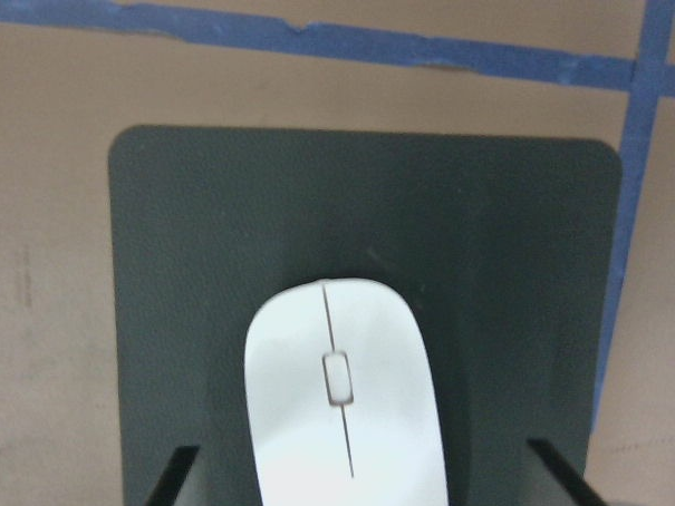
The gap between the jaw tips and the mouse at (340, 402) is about 19 mm.
